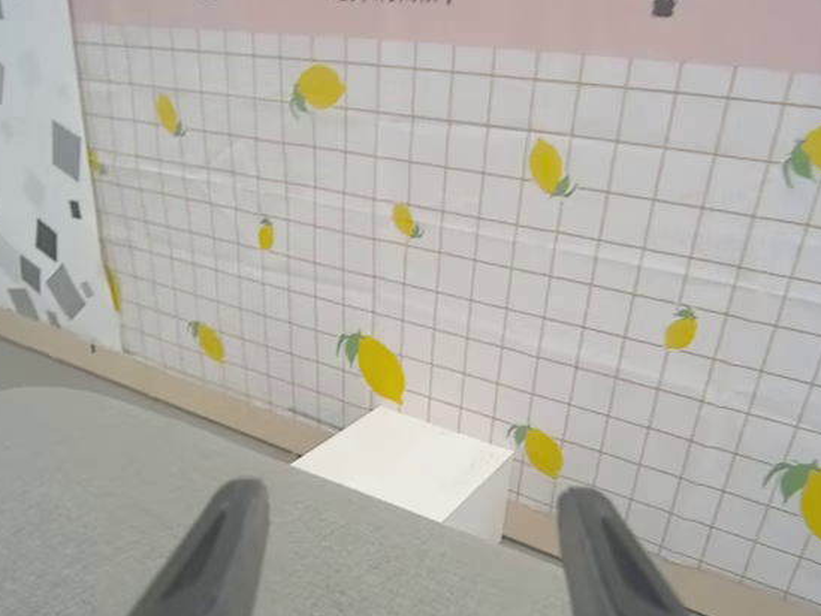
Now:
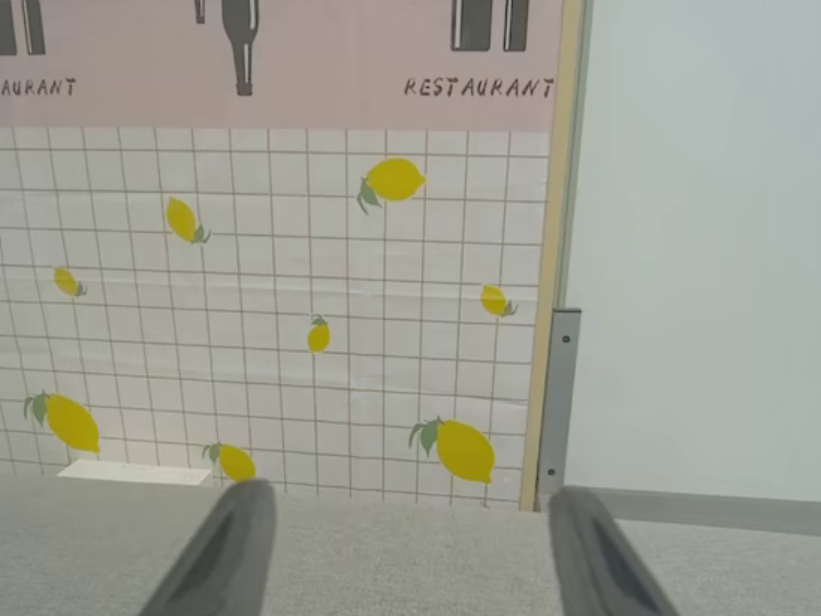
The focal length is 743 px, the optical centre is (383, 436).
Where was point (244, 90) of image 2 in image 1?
[662, 9]
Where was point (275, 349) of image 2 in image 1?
[622, 336]
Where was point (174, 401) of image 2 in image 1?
[490, 368]
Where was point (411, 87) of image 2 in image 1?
out of view
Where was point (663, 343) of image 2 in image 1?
out of view
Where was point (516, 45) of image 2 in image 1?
out of view
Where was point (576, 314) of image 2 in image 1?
out of view
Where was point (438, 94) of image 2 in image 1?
out of view
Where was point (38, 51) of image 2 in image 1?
out of view
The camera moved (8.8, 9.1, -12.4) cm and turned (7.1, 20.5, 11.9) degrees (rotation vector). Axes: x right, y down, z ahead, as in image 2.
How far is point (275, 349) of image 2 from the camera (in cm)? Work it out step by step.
Same point in image 1: (622, 336)
Lens distortion: small
Without the rotation = (622, 336) rotated by (-7.1, -20.5, -11.9) degrees = (334, 414)
Shift in y = 414 - 349 = 65 px
Pixels from centre = 414 - 436 = -22 px
Depth = (focal length × move down - pixels from centre × move ahead) / shift = (743 × 9.1 - (-22) × (-12.4)) / 65 = (6761.3 - 272.8) / 65 = 6488.5 / 65 = 99.8 cm
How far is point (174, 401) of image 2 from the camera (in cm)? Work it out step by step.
Same point in image 1: (490, 368)
Lens distortion: small
Without the rotation = (490, 368) rotated by (-7.1, -20.5, -11.9) degrees = (216, 468)
Shift in y = 468 - 401 = 67 px
Pixels from centre = 468 - 436 = 32 px
Depth = (focal length × move down - pixels from centre × move ahead) / shift = (743 × 9.1 - 32 × (-12.4)) / 67 = (6761.3 - (-396.8)) / 67 = 7158.1 / 67 = 106.8 cm
